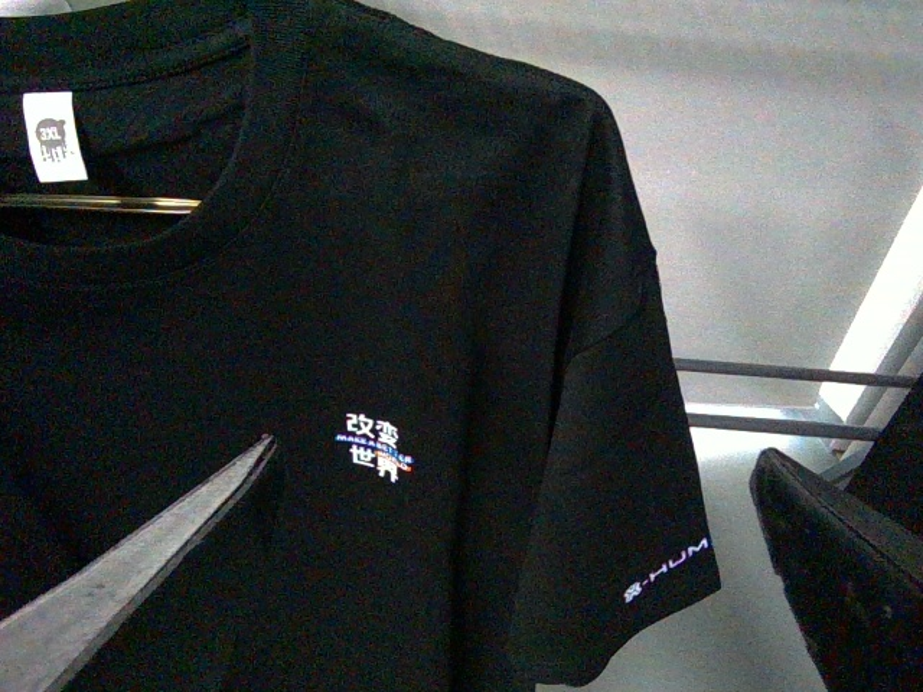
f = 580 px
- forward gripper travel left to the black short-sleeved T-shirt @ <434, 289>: 16.7 cm.
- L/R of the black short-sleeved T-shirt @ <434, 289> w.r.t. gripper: Left.
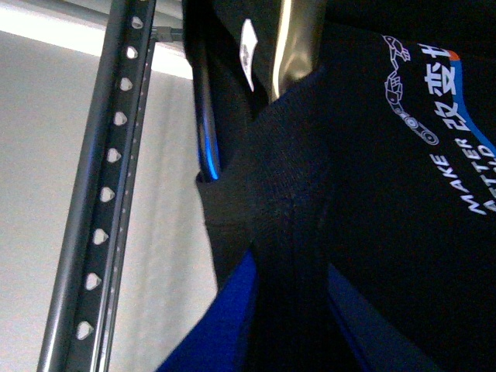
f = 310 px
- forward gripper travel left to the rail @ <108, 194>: 27.2 cm.
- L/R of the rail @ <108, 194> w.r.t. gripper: Left.
